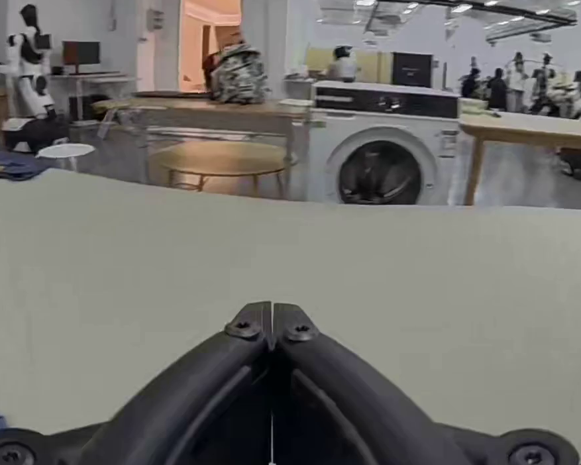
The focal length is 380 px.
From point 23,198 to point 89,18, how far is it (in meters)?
5.738

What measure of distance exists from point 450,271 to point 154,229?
0.580 m

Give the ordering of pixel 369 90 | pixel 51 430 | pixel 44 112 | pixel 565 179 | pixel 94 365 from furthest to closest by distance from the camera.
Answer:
1. pixel 565 179
2. pixel 44 112
3. pixel 369 90
4. pixel 94 365
5. pixel 51 430

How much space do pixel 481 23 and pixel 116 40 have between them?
7437 mm

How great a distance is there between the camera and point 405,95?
1.290m

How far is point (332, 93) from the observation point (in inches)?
52.28

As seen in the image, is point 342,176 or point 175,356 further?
point 342,176

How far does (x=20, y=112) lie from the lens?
398.8cm

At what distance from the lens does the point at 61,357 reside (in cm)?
39.3

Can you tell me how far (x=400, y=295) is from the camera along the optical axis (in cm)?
58.4

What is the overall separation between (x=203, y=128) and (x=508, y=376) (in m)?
1.491

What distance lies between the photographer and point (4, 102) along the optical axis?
12.077 ft

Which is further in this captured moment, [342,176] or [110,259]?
[342,176]

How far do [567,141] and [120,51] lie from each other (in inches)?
240.56

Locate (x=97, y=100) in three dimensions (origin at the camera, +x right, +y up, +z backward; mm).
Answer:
(-2903, 1861, -4887)

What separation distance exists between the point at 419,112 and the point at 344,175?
1.270 ft

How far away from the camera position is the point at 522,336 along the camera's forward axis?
18.49 inches

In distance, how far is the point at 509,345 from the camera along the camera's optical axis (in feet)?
1.498

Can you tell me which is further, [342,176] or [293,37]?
[293,37]

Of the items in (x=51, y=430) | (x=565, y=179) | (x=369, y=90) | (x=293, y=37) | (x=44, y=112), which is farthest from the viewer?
(x=293, y=37)

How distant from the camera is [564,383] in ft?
1.236

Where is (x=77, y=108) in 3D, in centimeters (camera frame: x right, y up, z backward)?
(-307.9, 164.6, -463.5)

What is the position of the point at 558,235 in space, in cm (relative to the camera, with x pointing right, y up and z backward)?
(63.2, -4.3, -76.2)
